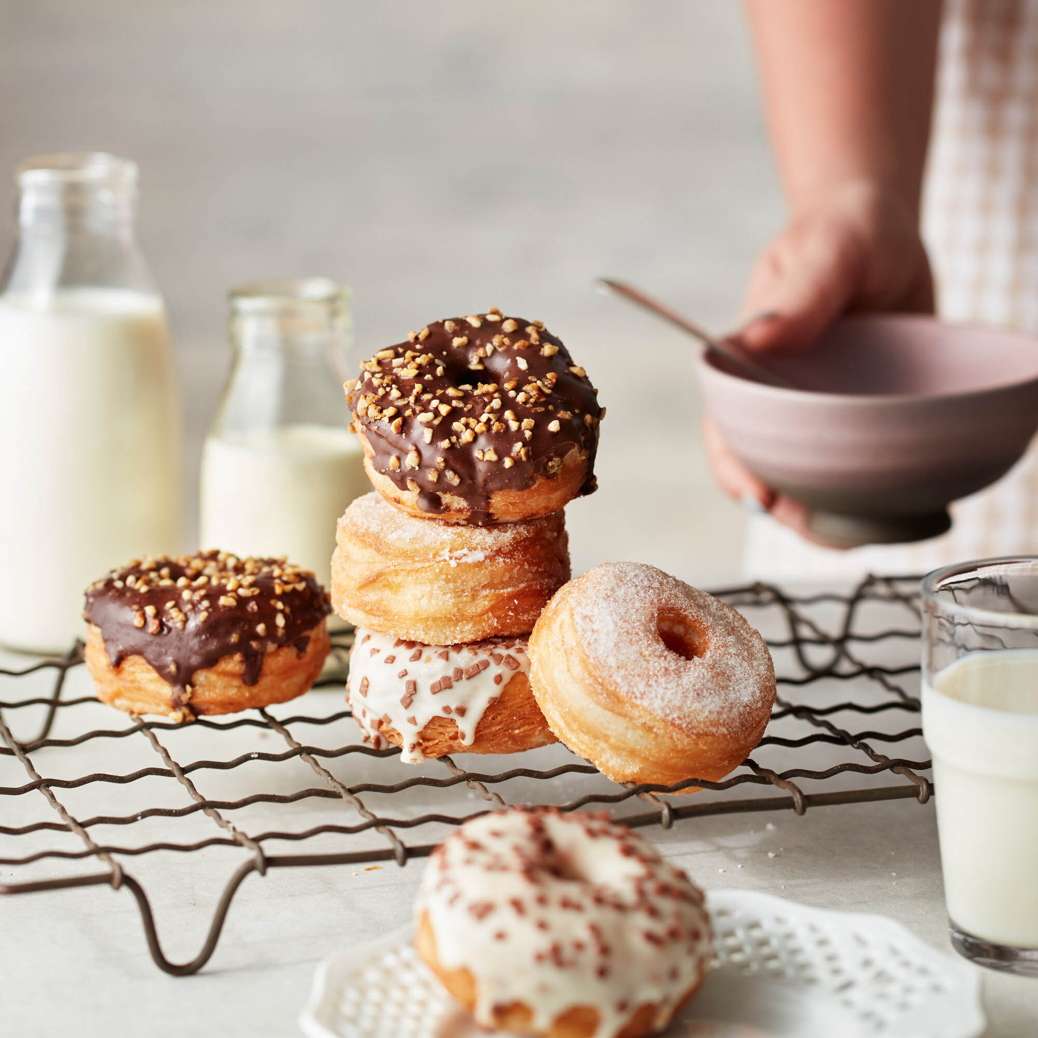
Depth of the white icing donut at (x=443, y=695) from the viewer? about 648 millimeters
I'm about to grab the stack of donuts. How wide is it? about 71 millimeters
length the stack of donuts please about 144 millimeters
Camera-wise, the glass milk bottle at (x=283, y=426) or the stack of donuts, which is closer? the stack of donuts
